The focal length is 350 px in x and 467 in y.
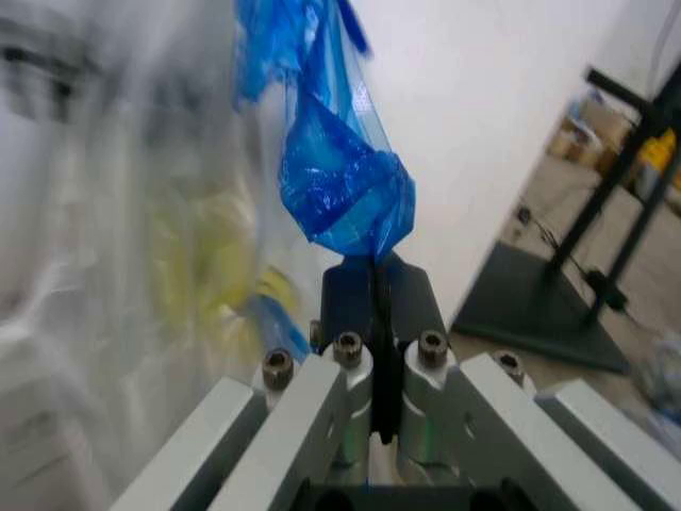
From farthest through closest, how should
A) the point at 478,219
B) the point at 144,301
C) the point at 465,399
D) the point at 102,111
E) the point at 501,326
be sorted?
the point at 501,326 → the point at 478,219 → the point at 144,301 → the point at 102,111 → the point at 465,399

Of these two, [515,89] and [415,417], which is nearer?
[415,417]

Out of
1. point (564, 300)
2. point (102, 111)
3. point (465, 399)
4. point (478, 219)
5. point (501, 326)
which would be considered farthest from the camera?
point (564, 300)

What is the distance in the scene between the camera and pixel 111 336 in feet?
0.977

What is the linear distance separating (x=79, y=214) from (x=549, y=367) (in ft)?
3.878

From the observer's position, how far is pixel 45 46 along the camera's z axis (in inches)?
7.66

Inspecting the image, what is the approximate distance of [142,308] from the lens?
0.980ft

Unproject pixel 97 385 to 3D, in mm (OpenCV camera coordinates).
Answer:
(-220, 87, 307)

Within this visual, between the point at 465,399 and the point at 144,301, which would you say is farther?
the point at 144,301

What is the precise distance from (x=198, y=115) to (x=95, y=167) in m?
0.074

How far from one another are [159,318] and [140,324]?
15mm

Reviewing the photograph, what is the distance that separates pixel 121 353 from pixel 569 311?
4.256 feet

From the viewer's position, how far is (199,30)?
0.741ft

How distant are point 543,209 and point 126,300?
2.005m

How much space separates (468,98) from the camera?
0.405 meters

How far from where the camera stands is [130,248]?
27.1 cm

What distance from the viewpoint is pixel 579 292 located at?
1264mm

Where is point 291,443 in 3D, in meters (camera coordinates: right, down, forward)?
(-0.009, 0.026, 0.065)

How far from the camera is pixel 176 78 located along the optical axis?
0.761 feet

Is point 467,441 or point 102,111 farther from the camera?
point 102,111

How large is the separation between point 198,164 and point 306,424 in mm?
238

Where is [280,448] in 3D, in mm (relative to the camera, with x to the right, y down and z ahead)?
(-11, 27, 64)

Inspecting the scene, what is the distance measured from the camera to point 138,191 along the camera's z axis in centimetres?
25.5
